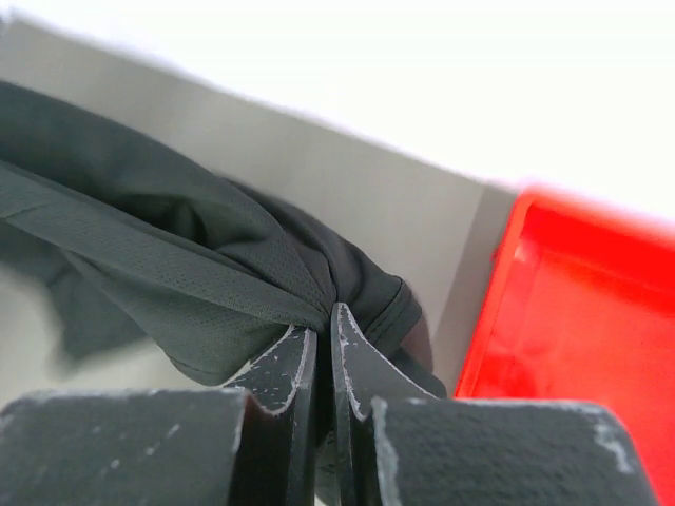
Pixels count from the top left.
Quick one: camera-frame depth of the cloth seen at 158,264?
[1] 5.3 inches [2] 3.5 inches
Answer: [1] 5.3 inches
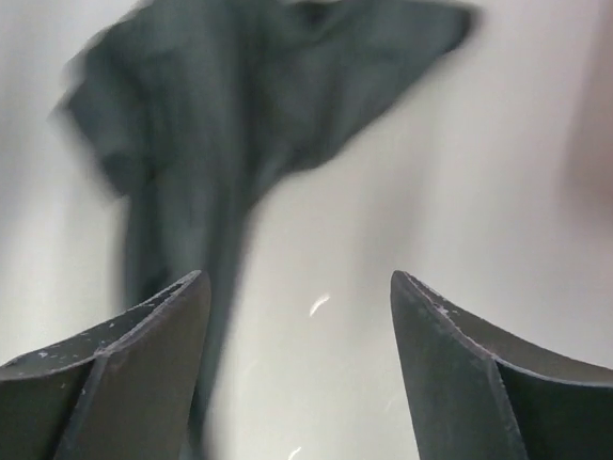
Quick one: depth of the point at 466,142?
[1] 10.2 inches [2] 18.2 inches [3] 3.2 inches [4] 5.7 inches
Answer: [1] 10.2 inches
